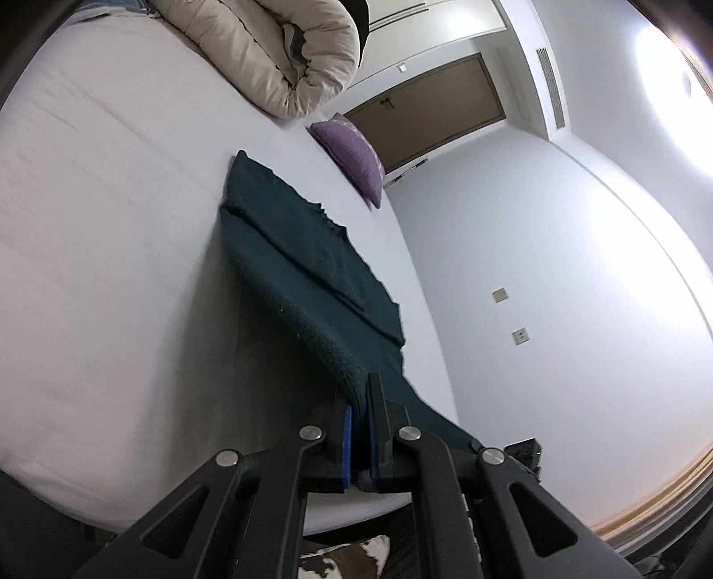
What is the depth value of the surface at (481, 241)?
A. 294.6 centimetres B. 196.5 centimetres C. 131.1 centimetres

B

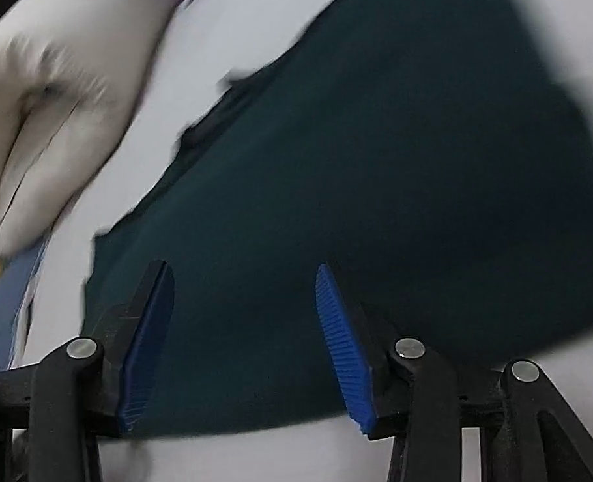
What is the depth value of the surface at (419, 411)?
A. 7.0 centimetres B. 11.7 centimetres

A

